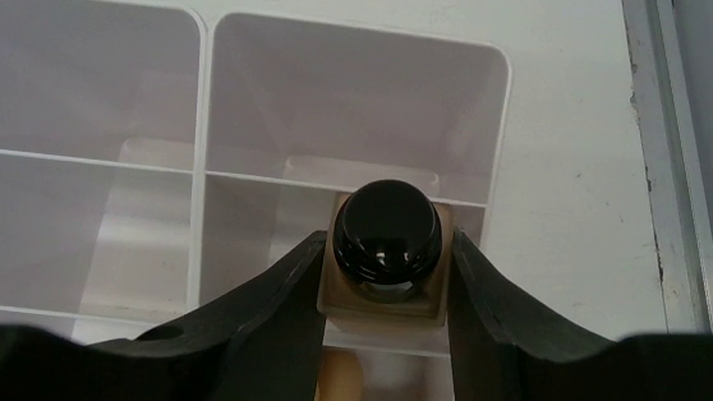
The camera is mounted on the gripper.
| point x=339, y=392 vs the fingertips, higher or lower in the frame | lower |
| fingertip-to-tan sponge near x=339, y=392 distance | 95 mm |
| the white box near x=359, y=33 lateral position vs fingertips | 10 mm to the left |
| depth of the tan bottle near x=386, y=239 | 106 mm |
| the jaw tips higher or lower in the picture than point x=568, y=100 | lower |
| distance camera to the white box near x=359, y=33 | 157 mm |
